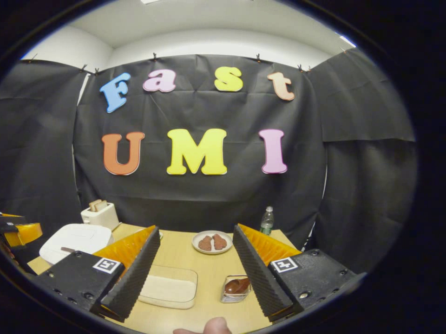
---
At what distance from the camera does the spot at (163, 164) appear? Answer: 0.871 m
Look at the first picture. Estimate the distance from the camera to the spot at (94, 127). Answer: 0.703 m
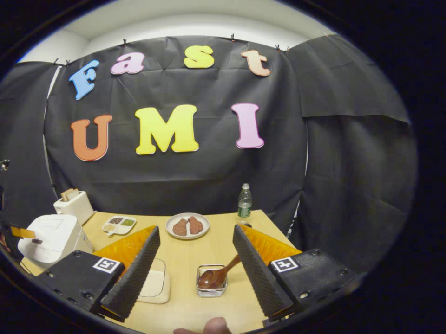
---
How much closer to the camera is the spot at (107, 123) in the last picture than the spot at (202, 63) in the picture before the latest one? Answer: 0.234 m
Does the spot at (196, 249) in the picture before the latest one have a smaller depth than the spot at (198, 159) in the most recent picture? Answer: Yes
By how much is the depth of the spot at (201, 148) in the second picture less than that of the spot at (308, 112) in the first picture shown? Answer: 0.150 m
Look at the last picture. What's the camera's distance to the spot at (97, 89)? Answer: 0.582 m
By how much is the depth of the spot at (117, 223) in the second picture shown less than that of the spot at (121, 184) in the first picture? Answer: 0.243 m
